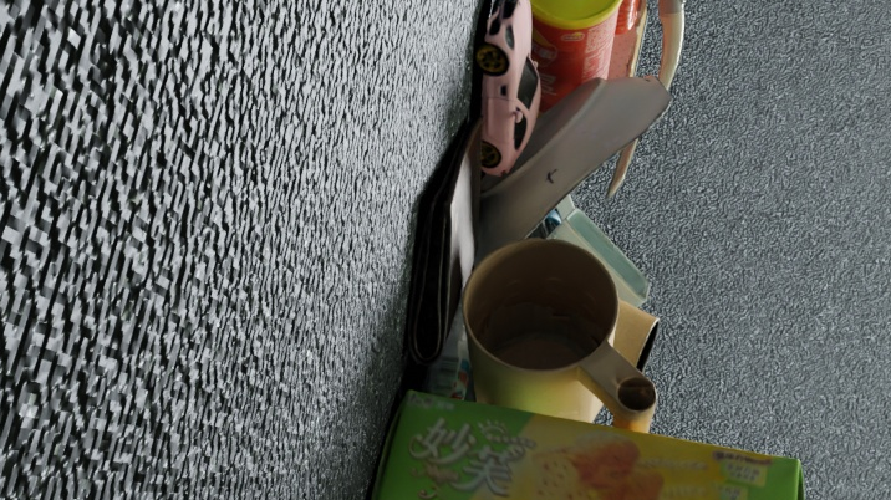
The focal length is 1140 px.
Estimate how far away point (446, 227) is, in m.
0.608
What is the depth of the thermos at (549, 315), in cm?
82.7
